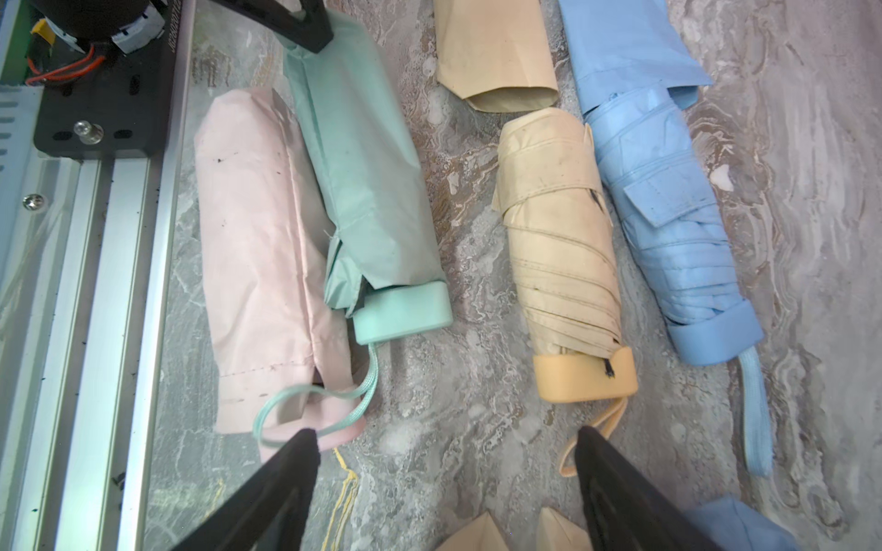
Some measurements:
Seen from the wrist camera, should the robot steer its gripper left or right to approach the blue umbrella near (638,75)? right
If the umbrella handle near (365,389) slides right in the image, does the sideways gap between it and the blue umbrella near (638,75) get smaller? yes
